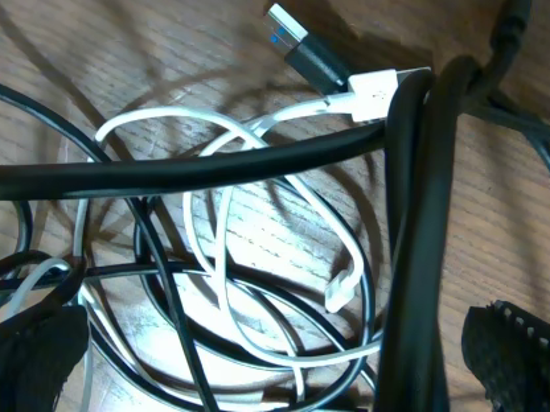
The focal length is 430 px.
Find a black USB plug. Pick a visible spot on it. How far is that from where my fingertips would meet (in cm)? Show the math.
Where the fingertips would meet: at (272, 326), depth ~ 9.5 cm
Black USB plug: at (316, 62), depth ~ 12.6 cm
Ahead = object depth - fingertip depth = 12.6 - 9.5 = 3.1 cm
Right of the fingertips ~ 1.3 cm
Down from the fingertips ~ -6.7 cm
Straight-line distance = sqrt(ahead**2 + right**2 + down**2) = sqrt(3.1**2 + 1.3**2 + (-6.7)**2) = 7.5 cm
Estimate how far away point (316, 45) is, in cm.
12.5
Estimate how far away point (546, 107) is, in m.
0.134
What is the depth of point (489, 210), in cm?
14.7
